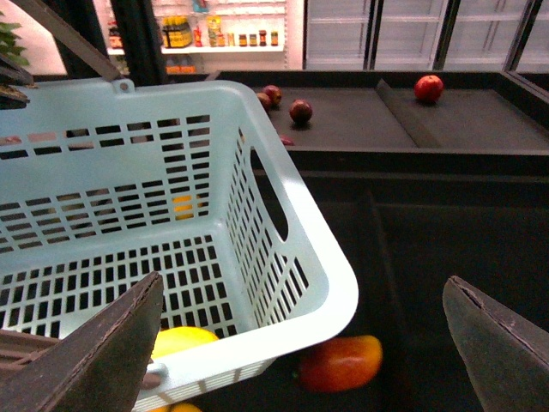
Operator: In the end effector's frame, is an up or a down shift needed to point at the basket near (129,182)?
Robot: Move the gripper down.
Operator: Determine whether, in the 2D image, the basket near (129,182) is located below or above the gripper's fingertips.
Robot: In the 2D image, the basket near (129,182) is above the gripper's fingertips.
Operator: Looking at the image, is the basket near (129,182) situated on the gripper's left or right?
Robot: My answer: left.
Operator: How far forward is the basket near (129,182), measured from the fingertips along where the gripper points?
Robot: It's 27.7 centimeters.
